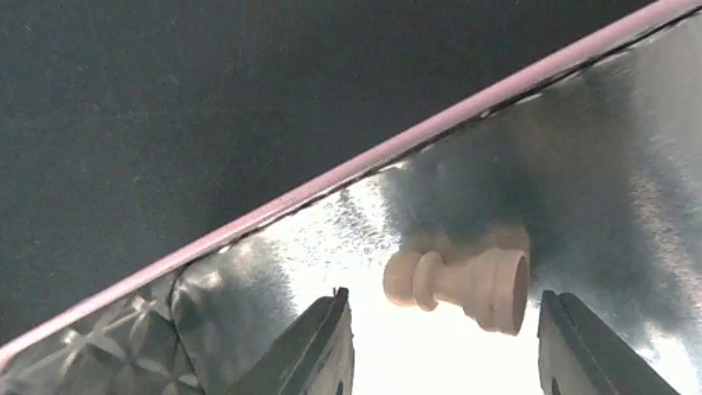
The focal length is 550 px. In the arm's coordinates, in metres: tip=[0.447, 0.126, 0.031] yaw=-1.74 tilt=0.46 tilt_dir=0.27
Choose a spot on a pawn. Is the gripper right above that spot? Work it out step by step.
Pawn: at (485, 284)
Going straight down, the gripper lands at: (452, 309)
Gap right in the picture: about 0.007 m
Gap up in the picture: about 0.006 m
Picture right, in the arm's axes = (cos(yaw), sin(yaw)) = (cos(-1.74), sin(-1.74)) = (-0.168, -0.986)
Picture up, in the arm's axes = (-sin(yaw), cos(yaw)) = (0.986, -0.168)
Move = gap right * picture right + gap up * picture up = 0.007 * (-0.168, -0.986) + 0.006 * (0.986, -0.168) = (0.005, -0.008) m
Target = tip + move = (0.447, 0.126) + (0.005, -0.008) = (0.452, 0.118) m
Length of the move = sqrt(0.005^2 + (-0.008)^2) = 0.009 m
Lined up (within 0.02 m)? 0.009 < 0.02, so yes
